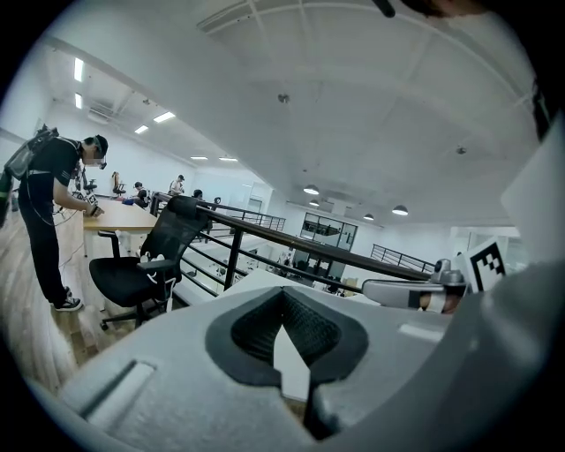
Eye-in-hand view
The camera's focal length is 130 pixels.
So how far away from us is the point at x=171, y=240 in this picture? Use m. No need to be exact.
Maybe 0.9 m.
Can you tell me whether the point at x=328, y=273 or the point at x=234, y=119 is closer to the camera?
That would be the point at x=234, y=119.
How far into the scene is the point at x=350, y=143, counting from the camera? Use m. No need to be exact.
Approximately 3.0 m.
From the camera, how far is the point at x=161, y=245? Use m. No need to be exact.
Approximately 0.9 m.
